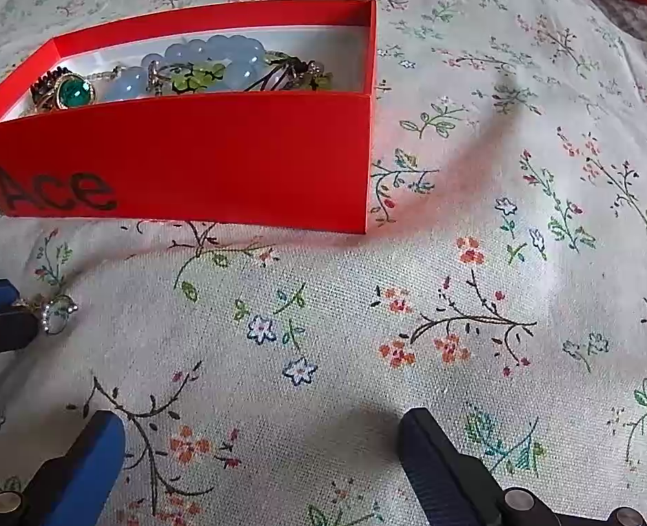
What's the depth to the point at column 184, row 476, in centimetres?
10.3 cm.

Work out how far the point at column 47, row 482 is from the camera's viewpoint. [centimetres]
Around 6.6 cm.

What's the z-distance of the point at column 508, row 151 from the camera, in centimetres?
18.1 cm or so.

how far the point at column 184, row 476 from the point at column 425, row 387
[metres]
I get 0.076 m.

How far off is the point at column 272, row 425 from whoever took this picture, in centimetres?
That's 11.5 cm.

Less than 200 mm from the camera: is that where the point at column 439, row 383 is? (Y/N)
Y

